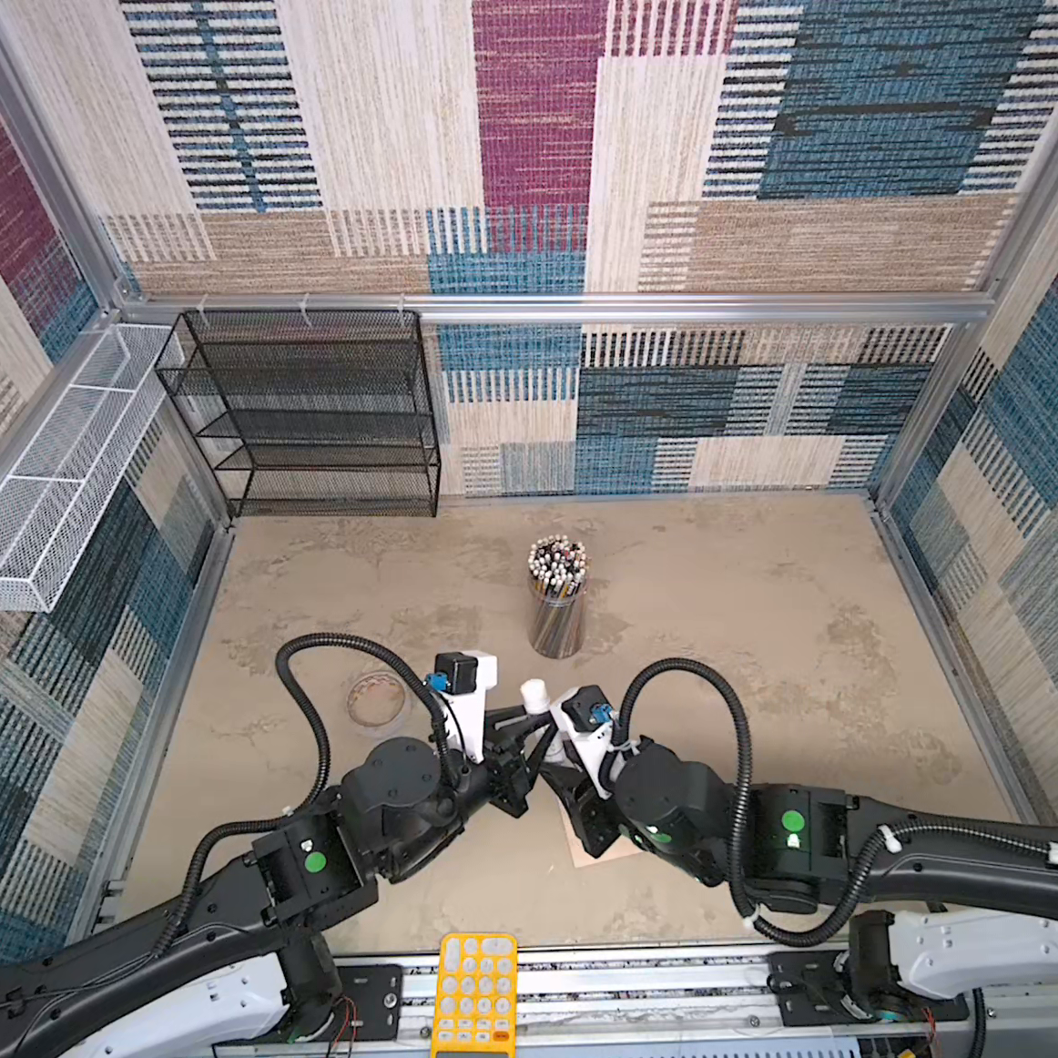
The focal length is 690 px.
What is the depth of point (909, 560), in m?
1.190
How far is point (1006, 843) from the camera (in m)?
0.453
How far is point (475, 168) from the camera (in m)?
0.827
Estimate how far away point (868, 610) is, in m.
1.075
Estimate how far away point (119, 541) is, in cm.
96.3
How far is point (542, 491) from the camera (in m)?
1.250
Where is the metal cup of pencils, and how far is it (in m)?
(557, 564), 0.890 m
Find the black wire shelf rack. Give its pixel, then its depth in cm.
(292, 413), 111.5 cm
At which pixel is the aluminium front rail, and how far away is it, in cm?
(712, 991), 76.7 cm
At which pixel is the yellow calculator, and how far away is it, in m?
(473, 1029), 0.719 m
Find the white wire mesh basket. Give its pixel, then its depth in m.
(15, 554), 0.713 m
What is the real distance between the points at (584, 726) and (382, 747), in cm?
16.6
